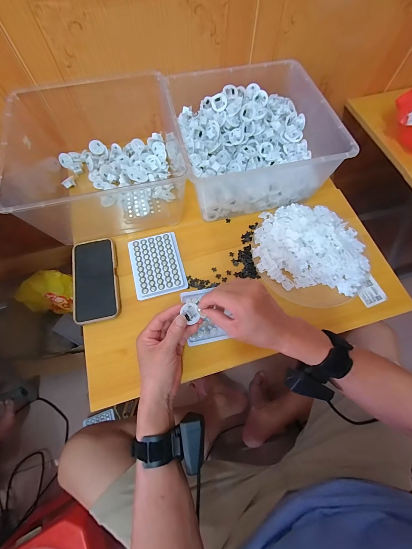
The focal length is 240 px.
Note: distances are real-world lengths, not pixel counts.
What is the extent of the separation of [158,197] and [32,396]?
0.771 meters

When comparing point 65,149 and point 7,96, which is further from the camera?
point 65,149

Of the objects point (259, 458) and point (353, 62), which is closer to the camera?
point (353, 62)

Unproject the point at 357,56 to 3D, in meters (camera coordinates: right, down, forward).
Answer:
(0.361, -0.520, 0.572)

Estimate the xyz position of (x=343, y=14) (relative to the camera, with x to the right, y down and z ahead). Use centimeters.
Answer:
(28.3, -53.4, 49.5)

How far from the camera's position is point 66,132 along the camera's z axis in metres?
0.523

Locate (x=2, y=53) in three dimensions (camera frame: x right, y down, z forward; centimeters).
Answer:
(-33.4, -36.2, 39.5)

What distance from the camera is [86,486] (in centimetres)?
42.6

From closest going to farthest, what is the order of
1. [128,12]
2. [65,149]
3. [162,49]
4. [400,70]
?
[128,12] < [162,49] < [65,149] < [400,70]

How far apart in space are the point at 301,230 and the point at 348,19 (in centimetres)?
46.5

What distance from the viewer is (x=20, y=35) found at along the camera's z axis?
0.382 m

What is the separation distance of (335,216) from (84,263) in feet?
1.676

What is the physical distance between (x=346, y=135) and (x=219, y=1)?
0.318 m

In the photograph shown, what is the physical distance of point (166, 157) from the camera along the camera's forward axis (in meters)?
0.554

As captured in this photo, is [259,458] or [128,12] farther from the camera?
[259,458]

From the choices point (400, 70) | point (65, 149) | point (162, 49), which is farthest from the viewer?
point (400, 70)

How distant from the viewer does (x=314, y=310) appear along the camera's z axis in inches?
17.14

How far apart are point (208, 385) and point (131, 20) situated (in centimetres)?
83.1

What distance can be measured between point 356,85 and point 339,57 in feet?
0.351

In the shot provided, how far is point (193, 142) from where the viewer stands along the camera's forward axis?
1.632 ft

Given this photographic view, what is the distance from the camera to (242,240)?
49.8 cm

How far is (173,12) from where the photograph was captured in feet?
1.351

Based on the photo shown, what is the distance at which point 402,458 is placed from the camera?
0.419 meters
